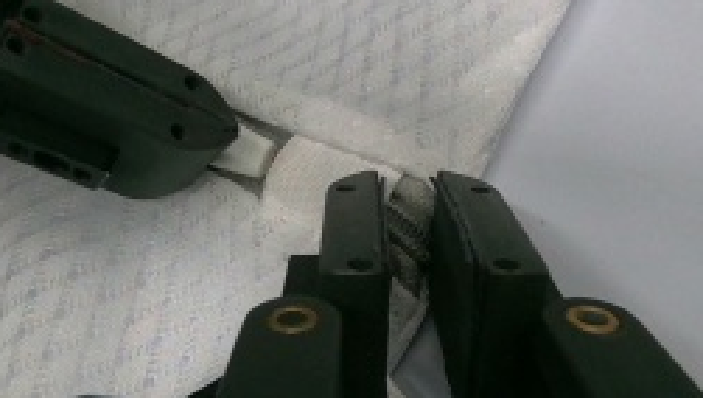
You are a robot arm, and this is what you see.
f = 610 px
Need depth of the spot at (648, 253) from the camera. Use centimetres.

11.4

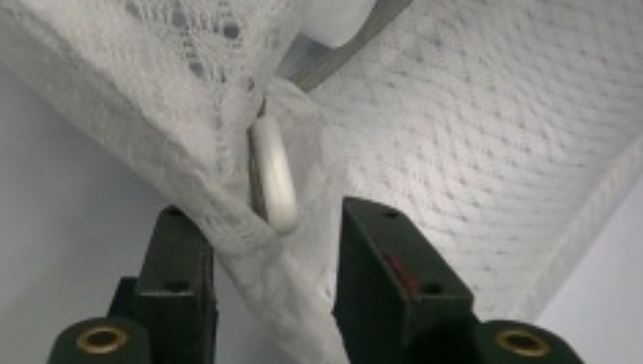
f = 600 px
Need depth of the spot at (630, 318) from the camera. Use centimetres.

19.1

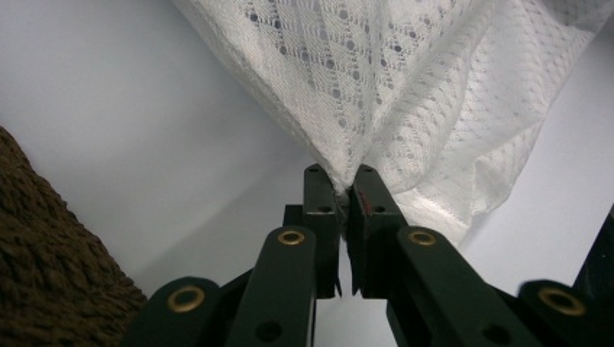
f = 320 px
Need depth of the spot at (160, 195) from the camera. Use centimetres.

12.7

